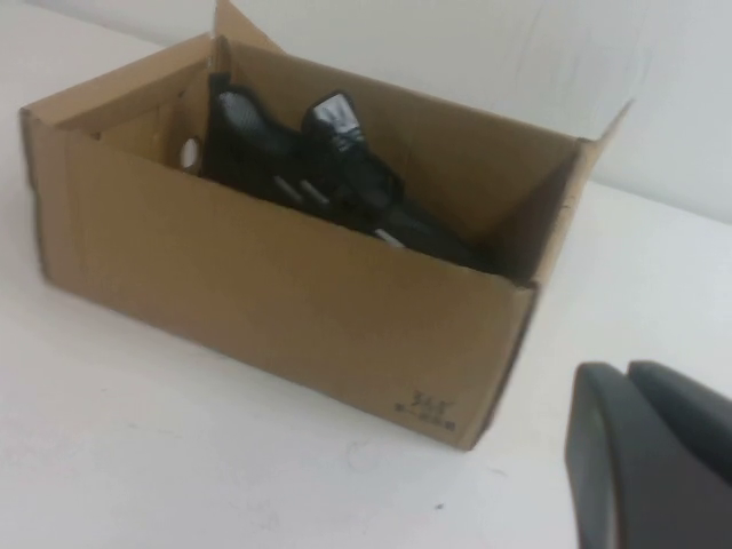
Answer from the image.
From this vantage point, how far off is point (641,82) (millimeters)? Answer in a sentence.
Point (641,82) lies at roughly 685 mm from the camera.
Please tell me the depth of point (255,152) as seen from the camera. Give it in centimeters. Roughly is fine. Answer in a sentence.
Relative to the camera, point (255,152) sits at a depth of 51 cm.
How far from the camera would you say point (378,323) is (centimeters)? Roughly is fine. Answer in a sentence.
From the lens, point (378,323) is about 37 cm away.
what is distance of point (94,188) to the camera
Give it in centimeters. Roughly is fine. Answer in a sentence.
The z-distance from the camera to point (94,188) is 41 cm.
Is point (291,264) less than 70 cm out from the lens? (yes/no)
Yes
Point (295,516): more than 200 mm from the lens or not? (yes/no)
Yes
